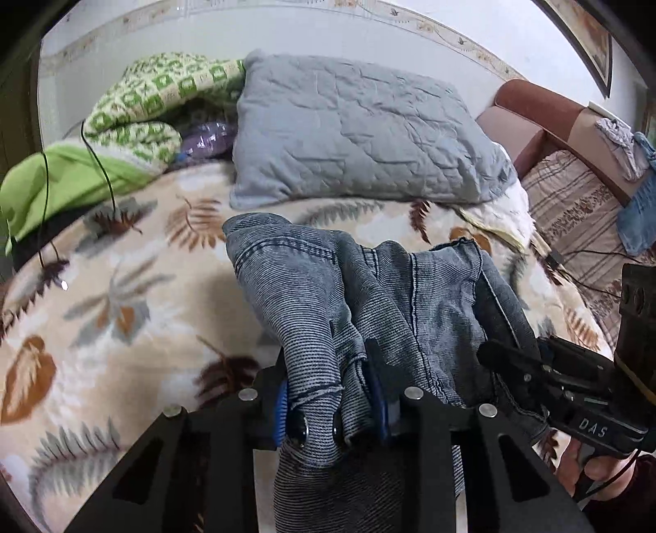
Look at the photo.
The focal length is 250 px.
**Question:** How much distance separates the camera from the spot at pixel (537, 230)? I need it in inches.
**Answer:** 21.4 in.

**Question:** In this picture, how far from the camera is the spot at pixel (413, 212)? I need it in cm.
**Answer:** 46.3 cm.

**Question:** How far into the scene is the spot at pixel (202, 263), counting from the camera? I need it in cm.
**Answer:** 29.1 cm.

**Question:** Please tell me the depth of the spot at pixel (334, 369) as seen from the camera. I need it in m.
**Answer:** 0.093 m.

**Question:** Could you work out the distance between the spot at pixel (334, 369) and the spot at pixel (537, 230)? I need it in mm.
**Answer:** 796 mm.

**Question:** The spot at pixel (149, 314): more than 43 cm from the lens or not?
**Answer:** No.

